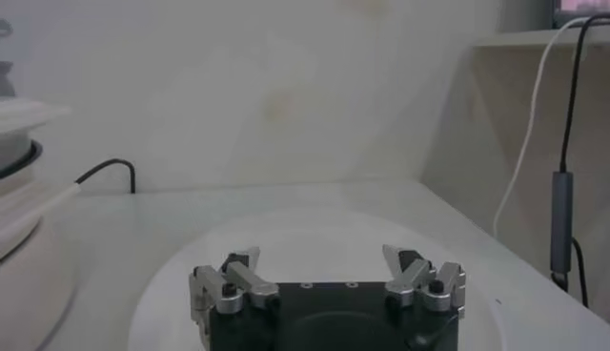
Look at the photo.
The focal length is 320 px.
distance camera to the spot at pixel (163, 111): 515 mm
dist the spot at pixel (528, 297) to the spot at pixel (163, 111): 557 mm
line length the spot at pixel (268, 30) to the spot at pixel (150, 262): 382 mm
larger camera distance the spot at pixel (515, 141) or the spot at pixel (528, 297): the spot at pixel (515, 141)
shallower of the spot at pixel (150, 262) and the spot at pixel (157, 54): the spot at pixel (150, 262)
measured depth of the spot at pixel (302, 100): 549 mm
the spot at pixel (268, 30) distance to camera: 500 mm
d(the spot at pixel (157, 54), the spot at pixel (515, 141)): 696 mm
